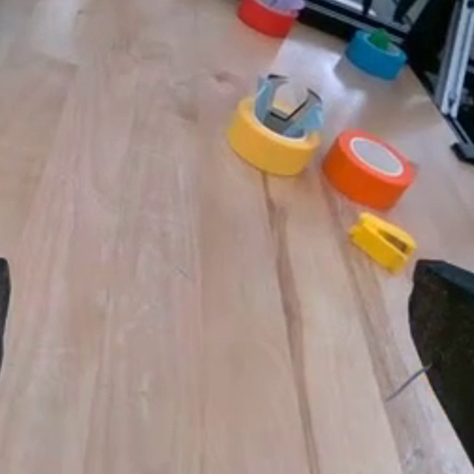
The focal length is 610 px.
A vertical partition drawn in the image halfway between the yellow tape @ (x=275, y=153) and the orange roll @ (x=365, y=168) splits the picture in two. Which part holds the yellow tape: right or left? left
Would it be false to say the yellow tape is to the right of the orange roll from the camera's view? yes
